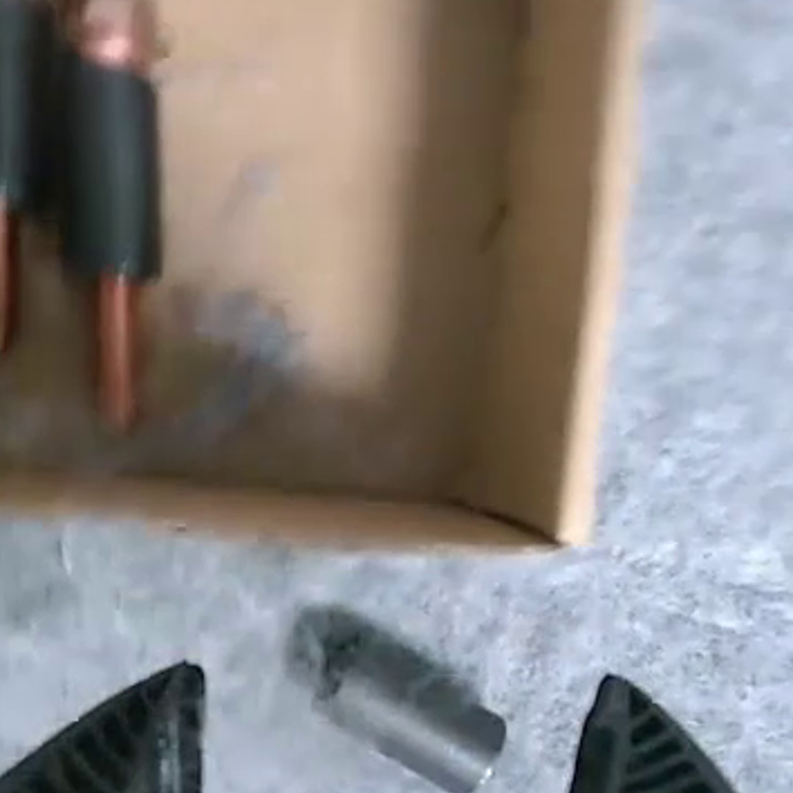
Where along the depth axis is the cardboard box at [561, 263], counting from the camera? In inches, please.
6.5
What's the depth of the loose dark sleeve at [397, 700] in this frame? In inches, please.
7.4
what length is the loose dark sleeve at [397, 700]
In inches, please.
1.8
